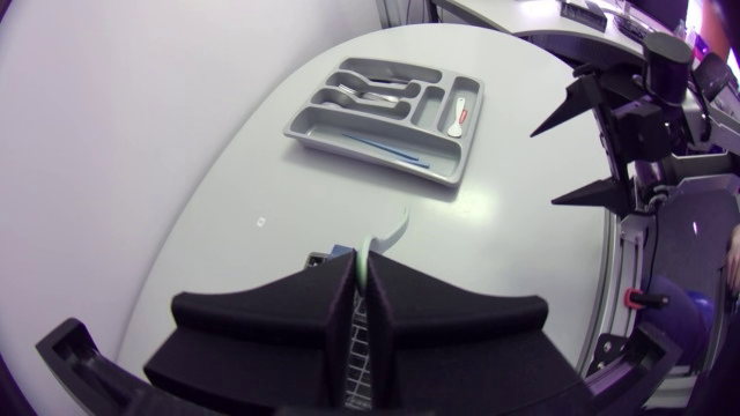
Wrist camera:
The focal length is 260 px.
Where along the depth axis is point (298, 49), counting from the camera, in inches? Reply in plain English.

Point (298, 49) is at a depth of 30.5 inches.

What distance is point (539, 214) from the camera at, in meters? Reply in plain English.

Looking through the camera, point (539, 214) is about 0.358 meters away.

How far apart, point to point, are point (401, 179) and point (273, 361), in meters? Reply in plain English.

In the real scene, point (401, 179) and point (273, 361) are separated by 0.435 meters, point to point.

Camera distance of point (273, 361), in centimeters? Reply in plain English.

The camera sees point (273, 361) at a depth of 3.6 centimeters.

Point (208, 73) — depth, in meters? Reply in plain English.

Looking through the camera, point (208, 73) is about 0.536 meters away.

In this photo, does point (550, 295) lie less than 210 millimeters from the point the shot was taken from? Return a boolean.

False

